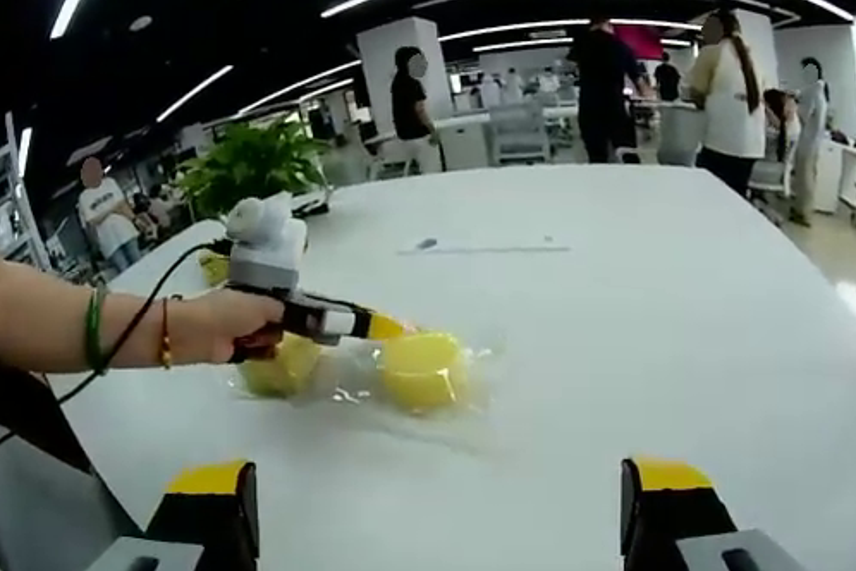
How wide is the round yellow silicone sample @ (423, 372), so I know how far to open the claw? 7.0 cm.
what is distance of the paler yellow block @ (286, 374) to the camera 35.9 cm.
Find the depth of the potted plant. 69.8 cm.
